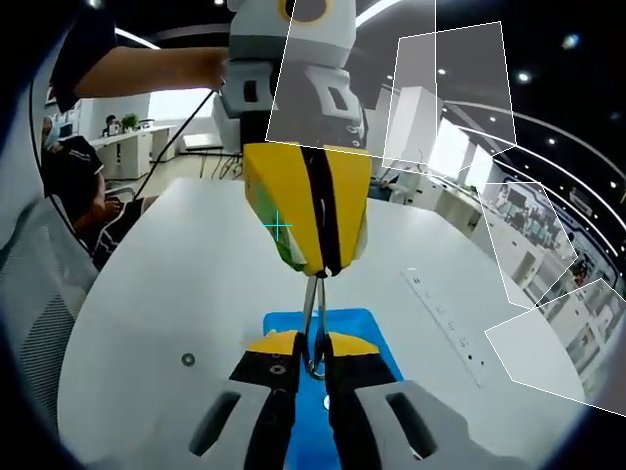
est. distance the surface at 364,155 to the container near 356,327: 0.21 meters.
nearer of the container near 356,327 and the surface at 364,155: The surface at 364,155.
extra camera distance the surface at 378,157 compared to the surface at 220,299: 3.92 meters.
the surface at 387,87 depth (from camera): 3.48 meters.
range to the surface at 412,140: 3.40 meters.
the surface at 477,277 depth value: 0.47 meters.
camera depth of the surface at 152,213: 0.38 meters.
